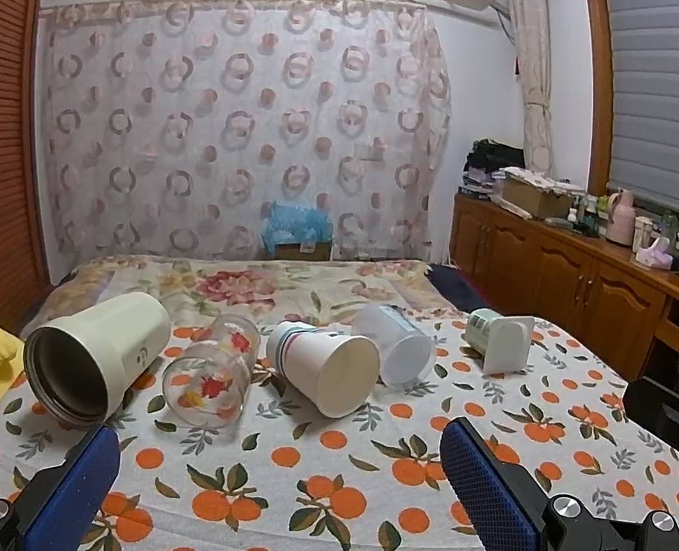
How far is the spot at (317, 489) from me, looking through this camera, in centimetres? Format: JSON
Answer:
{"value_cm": 24.0}
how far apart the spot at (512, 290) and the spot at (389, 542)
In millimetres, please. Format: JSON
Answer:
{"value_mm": 1895}
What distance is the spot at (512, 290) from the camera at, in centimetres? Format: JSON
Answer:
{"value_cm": 189.5}
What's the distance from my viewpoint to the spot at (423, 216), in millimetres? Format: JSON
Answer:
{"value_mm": 2380}
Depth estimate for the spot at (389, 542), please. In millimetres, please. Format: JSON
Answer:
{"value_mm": 202}
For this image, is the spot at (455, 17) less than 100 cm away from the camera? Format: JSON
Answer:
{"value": false}
